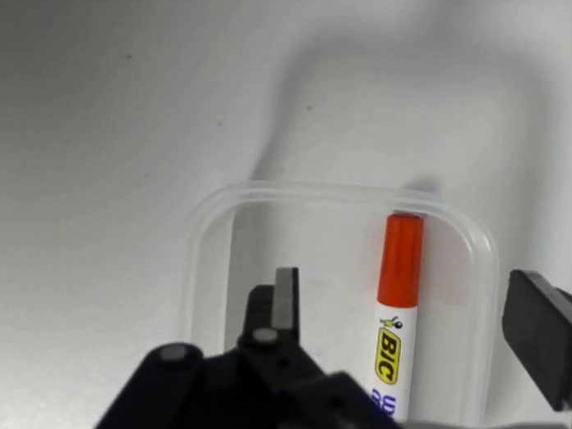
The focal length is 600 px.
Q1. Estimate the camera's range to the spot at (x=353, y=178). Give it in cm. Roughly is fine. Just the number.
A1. 25

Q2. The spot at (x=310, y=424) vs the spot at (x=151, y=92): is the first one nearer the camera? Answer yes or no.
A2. yes

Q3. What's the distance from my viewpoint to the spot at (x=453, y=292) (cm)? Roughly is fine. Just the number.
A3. 26

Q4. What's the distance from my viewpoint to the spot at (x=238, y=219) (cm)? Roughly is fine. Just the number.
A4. 25

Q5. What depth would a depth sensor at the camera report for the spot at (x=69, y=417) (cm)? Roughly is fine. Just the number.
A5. 27

